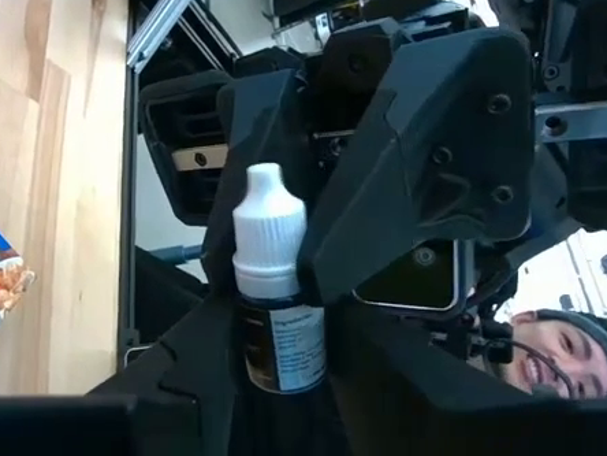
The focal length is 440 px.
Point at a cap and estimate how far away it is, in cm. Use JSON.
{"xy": [271, 211], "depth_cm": 8.3}
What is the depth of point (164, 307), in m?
0.430
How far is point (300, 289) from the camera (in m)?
0.086
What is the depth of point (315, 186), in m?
0.151
